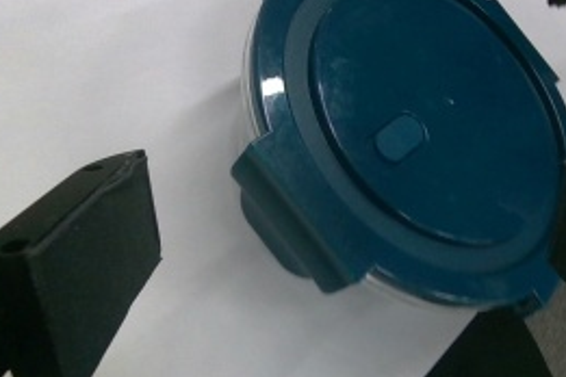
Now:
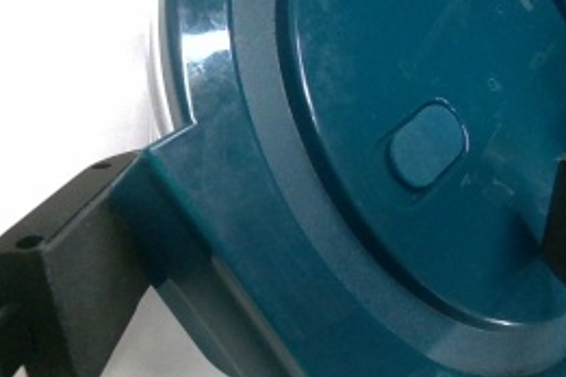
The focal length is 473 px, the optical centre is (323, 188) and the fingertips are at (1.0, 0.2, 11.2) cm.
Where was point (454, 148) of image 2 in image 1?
[417, 139]
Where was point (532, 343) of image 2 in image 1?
[481, 255]
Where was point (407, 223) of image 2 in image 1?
[387, 180]
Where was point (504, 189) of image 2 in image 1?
[456, 159]
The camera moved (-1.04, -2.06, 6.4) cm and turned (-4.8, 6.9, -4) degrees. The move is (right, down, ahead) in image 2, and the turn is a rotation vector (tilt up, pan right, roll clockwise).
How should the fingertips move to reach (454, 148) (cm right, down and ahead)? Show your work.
Match in image 1: (417, 139)
Lens distortion: small
Without the rotation = (417, 139) rotated by (4.8, -6.9, 4) degrees = (364, 104)
Parallax in x = 364 − 454 = -90 px
Pixels from centre = 364 − 323 = 41 px
Depth = (focal length × move right − pixels from centre × move ahead) / parallax = (473 × (-1.04) − 41 × 6.4) / (-90) = (-491.92 − 262.4) / (-90) = -754.32 / (-90) = 8.4 cm
Right of the camera = (x − centre x) × depth / focal length = (454 − 323) × 8.4 / 473 = 2.3 cm
Down from the camera = (y − centre y) × depth / focal length = (148 − 188) × 8.4 / 473 = -0.7 cm
Offset = (right, down, depth) − fingertips = (2.3, -0.7, 8.4) − (1.0, 0.2, 11.2) = (1.3, -0.9, -2.8) cm
Would closing now pinch that exact spot? maybe
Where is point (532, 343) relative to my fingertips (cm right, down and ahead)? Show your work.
Match in image 1: (481, 255)
Lens distortion: small
Without the rotation = (481, 255) rotated by (4.8, -6.9, 4) degrees = (415, 222)
Parallax in y = 222 − 343 = -121 px
Pixels from centre = 222 − 188 = 34 px
Depth = (focal length × move down − pixels from centre × move ahead) / parallax = (473 × (-2.06) − 34 × 6.4) / (-121) = (-974.38 − 217.6) / (-121) = -1191.98 / (-121) = 9.9 cm
Right of the camera = (x − centre x) × depth / focal length = (532 − 323) × 9.9 / 473 = 4.4 cm
Down from the camera = (y − centre y) × depth / focal length = (343 − 188) × 9.9 / 473 = 3.2 cm
Offset = (right, down, depth) − fingertips = (4.4, 3.2, 9.9) − (1.0, 0.2, 11.2) = (3.4, 3.0, -1.3) cm
Would closing now pinch that exact spot? no
